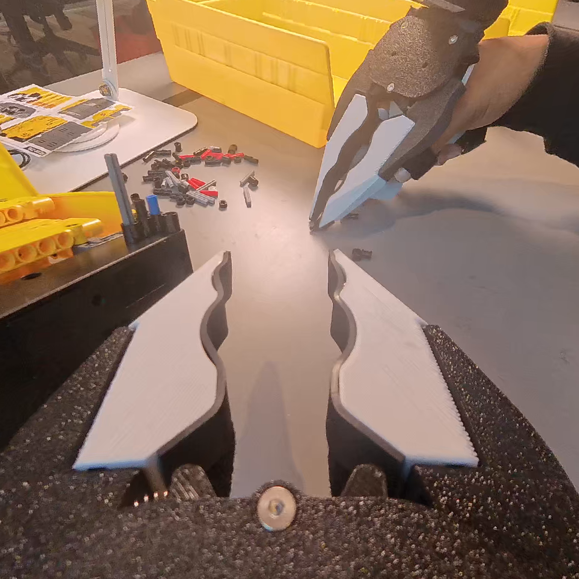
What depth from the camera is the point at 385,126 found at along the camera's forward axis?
25.1 centimetres

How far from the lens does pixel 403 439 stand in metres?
0.07

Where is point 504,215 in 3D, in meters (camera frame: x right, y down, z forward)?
(0.197, -0.069, 0.319)

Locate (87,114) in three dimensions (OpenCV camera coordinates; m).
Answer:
(-0.227, -0.196, 0.383)

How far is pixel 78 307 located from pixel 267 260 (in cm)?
16.7

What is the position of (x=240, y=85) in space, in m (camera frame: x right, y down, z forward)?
(-0.057, -0.237, 0.398)

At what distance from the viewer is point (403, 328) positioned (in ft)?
0.31

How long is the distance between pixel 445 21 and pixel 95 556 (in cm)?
30.3

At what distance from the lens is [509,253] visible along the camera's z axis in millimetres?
286

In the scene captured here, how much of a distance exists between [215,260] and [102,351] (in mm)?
51

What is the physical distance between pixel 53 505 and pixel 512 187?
419mm

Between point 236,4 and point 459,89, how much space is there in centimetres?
44.0

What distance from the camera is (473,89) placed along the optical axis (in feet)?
0.80

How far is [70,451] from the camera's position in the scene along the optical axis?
0.06m

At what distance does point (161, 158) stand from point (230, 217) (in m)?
0.12

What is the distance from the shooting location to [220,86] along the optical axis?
42.3 centimetres

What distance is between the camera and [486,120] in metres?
0.27

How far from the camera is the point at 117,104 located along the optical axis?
40.1cm
